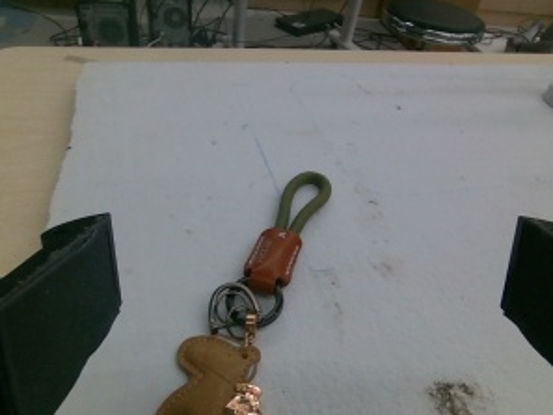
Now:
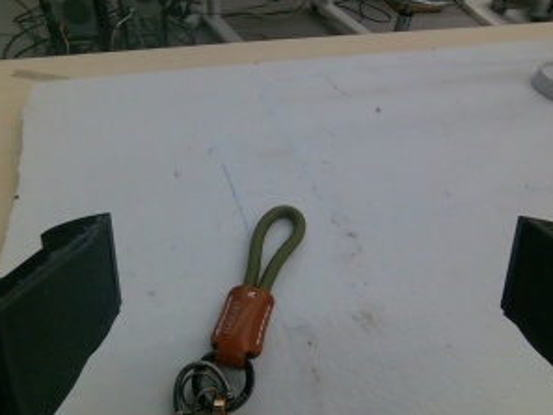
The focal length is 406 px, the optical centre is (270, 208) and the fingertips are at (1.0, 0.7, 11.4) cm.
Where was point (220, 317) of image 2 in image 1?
[252, 251]
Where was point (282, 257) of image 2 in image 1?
[309, 211]
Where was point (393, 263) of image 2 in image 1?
[411, 227]
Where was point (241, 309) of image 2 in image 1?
[272, 246]
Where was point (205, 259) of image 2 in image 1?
[238, 209]
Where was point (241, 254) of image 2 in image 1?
[271, 207]
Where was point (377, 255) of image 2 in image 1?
[396, 220]
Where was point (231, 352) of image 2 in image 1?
[263, 279]
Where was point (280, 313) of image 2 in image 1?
[306, 257]
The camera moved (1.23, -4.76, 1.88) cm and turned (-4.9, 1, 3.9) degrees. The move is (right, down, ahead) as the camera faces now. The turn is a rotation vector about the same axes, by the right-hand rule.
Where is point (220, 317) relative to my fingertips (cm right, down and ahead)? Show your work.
Match in image 1: (252, 251)
Lens distortion: small
With the camera's turn undone = (252, 251) rotated by (4.9, -1, -3.9) degrees = (247, 218)
Disparity in y = 218 - 317 = -99 px
Pixels from centre = 218 - 208 = 10 px
Depth = (focal length × move down - pixels from centre × move ahead) / disparity = (406 × (-4.76) - 10 × 1.88) / (-99) = (-1932.56 - 18.8) / (-99) = -1951.36 / (-99) = 19.7 cm
Right of the camera = (x - centre x) × depth / focal length = (220 - 270) × 19.7 / 406 = -2.4 cm
Down from the camera = (y - centre y) × depth / focal length = (317 - 208) × 19.7 / 406 = 5.3 cm
Offset = (right, down, depth) - fingertips = (-2.4, 5.3, 19.7) - (1.0, 0.7, 11.4) = (-3.4, 4.6, 8.3) cm
Would closing now pinch that exact spot? no
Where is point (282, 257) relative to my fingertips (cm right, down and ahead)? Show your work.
Match in image 1: (309, 211)
Lens distortion: small
With the camera's turn undone = (309, 211) rotated by (4.9, -1, -3.9) degrees = (301, 174)
Disparity in y = 174 - 257 = -83 px
Pixels from centre = 174 - 208 = -34 px
Depth = (focal length × move down - pixels from centre × move ahead) / disparity = (406 × (-4.76) - (-34) × 1.88) / (-83) = (-1932.56 - (-63.92)) / (-83) = -1868.64 / (-83) = 22.5 cm
Right of the camera = (x - centre x) × depth / focal length = (282 - 270) × 22.5 / 406 = 0.7 cm
Down from the camera = (y - centre y) × depth / focal length = (257 - 208) × 22.5 / 406 = 2.7 cm
Offset = (right, down, depth) - fingertips = (0.7, 2.7, 22.5) - (1.0, 0.7, 11.4) = (-0.3, 2.0, 11.1) cm
Would closing now pinch that exact spot? no
